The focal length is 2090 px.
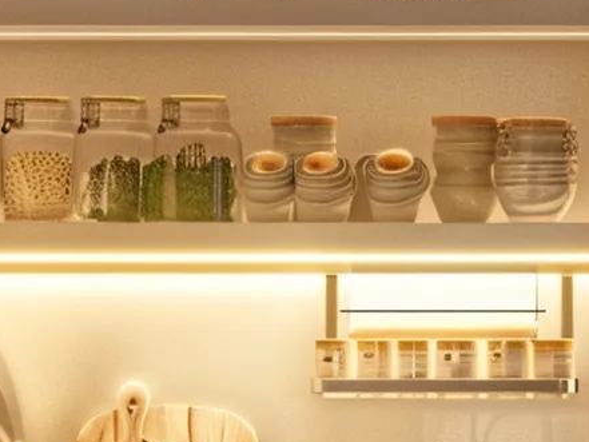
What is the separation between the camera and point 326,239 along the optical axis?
319 centimetres

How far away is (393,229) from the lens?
3.19 m

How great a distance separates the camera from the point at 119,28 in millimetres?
3244

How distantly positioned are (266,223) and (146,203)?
0.19m

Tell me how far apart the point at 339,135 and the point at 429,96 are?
16 centimetres

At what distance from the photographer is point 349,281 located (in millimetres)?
3490

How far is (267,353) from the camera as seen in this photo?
3.52 metres

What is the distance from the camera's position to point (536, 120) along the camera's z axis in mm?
3183

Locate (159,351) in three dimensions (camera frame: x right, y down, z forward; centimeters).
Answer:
(-22, 22, 355)

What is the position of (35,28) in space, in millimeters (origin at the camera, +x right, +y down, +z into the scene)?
(-386, -290, 3274)

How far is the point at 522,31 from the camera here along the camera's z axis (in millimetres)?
3154

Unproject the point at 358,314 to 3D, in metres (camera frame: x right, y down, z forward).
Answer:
(0.11, 0.15, 3.49)

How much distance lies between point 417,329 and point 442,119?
40 cm

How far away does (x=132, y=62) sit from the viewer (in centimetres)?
356

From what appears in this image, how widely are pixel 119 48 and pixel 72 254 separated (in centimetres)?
45

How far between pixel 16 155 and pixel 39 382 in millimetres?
456

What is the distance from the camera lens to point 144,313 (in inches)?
140

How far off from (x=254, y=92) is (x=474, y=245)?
55 centimetres
